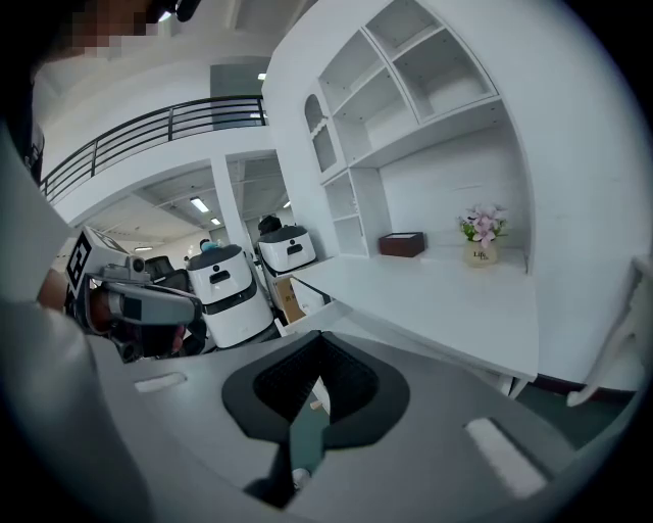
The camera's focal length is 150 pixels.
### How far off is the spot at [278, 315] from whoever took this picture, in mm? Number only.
1685

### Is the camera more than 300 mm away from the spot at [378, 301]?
yes

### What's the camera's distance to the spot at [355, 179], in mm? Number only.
745

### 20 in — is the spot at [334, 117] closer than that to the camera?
no

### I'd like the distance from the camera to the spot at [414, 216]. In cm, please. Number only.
74.1

